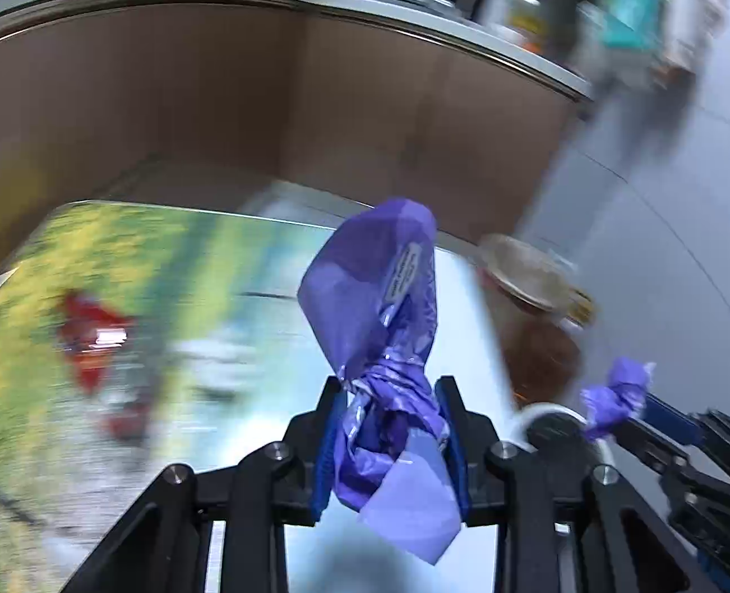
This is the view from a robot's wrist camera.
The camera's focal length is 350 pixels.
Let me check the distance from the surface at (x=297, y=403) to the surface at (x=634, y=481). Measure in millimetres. 621 mm
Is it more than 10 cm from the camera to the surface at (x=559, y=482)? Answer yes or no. no
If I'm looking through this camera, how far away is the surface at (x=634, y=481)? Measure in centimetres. 41.7 cm
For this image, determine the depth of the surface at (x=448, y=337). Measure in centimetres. 34.2 cm
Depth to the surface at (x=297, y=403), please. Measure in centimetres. 25.8 cm
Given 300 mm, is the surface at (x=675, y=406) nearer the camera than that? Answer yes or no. no
